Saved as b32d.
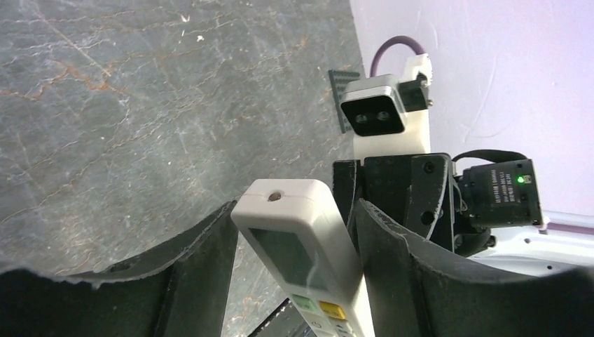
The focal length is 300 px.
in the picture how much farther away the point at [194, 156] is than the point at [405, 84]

4.4 inches, approximately.

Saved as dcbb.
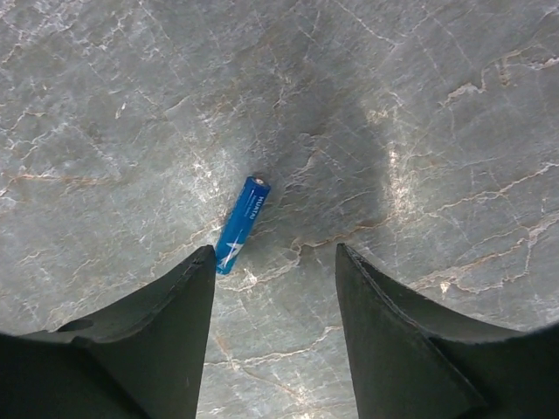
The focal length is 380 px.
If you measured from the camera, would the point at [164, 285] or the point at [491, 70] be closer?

Should be the point at [164, 285].

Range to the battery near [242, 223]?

Depth: 6.0 inches.

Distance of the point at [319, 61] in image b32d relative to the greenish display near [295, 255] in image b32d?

Somewhere around 20.4 inches.

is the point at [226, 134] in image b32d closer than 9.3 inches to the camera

Nope.

